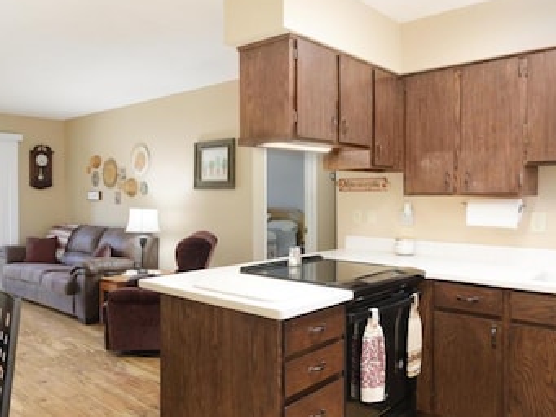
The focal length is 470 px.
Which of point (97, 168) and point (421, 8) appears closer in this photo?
point (421, 8)

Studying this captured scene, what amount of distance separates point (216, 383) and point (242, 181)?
2.90m

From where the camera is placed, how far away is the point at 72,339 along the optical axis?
4.20 m

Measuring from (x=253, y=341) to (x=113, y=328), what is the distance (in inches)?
90.9

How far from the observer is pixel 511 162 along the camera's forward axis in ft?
9.16

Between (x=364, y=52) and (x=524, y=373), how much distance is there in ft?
6.27

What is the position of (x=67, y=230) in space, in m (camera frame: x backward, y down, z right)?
(-6.20, 0.29, -2.88)

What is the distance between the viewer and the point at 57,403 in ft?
9.56

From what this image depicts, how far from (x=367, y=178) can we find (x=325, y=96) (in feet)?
3.67

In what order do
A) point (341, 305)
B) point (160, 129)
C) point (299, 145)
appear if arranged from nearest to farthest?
point (341, 305), point (299, 145), point (160, 129)

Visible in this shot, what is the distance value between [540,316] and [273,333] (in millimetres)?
1397

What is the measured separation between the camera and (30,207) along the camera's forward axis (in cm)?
651

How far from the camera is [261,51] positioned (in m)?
2.40

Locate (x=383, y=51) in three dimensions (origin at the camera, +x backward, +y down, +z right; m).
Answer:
(-3.06, -1.01, 0.66)

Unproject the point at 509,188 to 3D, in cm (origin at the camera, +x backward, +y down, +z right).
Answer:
(-280, -12, 129)

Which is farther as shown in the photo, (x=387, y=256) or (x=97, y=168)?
(x=97, y=168)

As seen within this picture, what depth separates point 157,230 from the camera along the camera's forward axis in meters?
5.15

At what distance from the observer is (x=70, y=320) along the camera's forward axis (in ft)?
16.0

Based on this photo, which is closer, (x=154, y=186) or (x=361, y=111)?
(x=361, y=111)

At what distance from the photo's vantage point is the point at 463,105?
2968 millimetres

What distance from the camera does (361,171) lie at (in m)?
3.33

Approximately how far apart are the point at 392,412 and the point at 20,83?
14.7 feet

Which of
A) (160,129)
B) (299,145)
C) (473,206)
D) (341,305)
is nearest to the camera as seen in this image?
(341,305)
